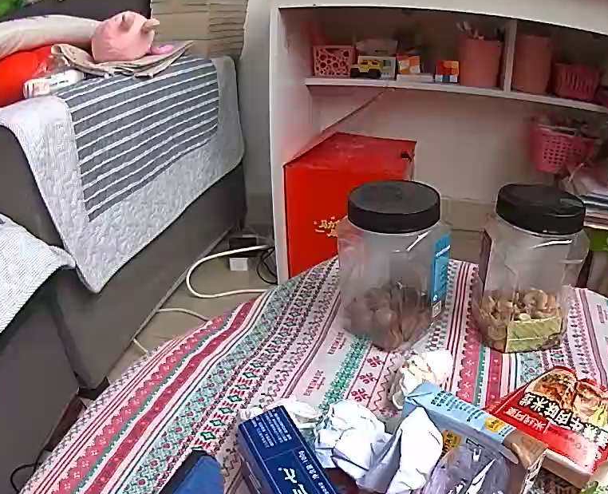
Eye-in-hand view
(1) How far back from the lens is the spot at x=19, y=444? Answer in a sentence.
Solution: The camera sees the spot at x=19, y=444 at a depth of 61.6 centimeters.
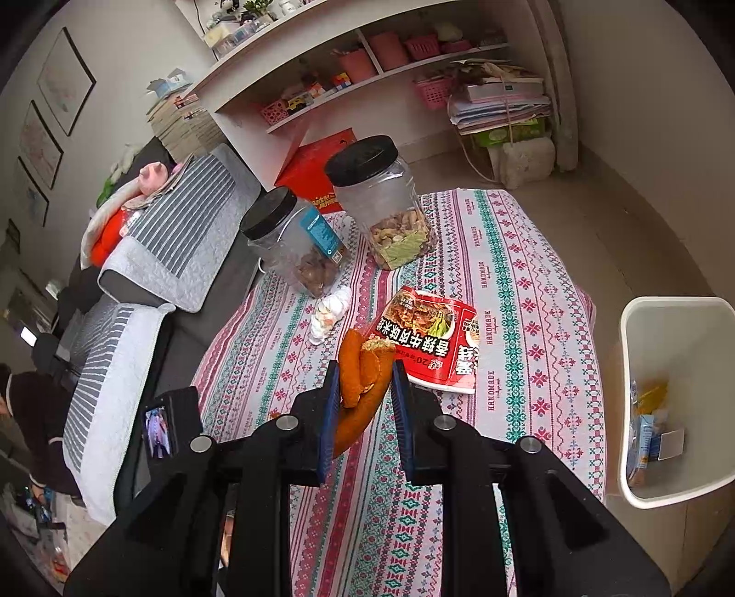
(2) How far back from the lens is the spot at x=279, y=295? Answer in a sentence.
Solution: The camera sees the spot at x=279, y=295 at a depth of 50.6 centimeters.
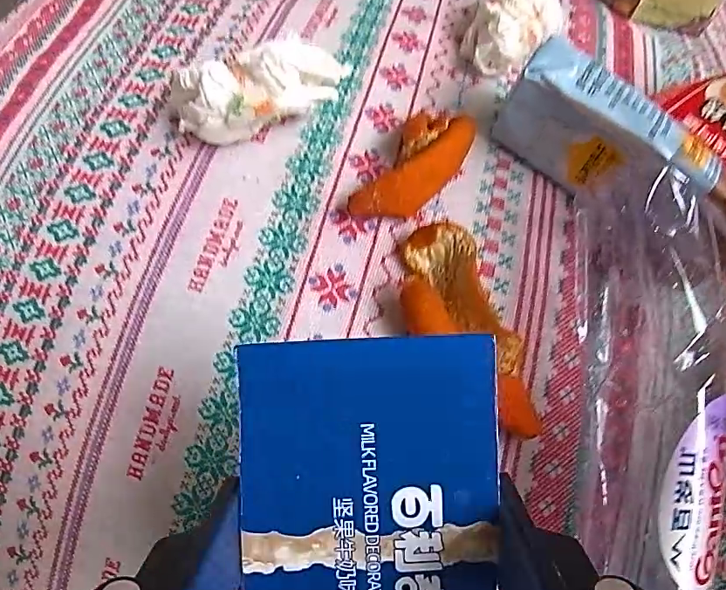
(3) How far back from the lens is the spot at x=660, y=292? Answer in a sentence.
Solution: The camera sees the spot at x=660, y=292 at a depth of 16.5 centimeters.
